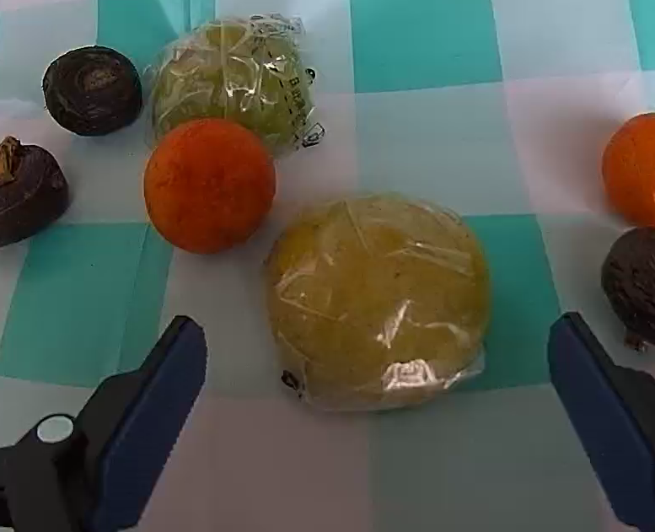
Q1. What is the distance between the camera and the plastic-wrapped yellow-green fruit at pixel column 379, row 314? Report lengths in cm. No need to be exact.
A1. 12

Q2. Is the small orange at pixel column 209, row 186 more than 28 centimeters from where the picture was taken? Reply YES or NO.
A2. NO.

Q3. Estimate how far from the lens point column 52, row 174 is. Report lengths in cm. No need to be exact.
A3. 16

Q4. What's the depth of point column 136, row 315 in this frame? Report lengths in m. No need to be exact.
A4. 0.15

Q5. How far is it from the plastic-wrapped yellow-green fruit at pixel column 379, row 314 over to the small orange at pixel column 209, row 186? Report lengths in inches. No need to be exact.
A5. 2

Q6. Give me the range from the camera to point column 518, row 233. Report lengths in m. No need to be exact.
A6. 0.16

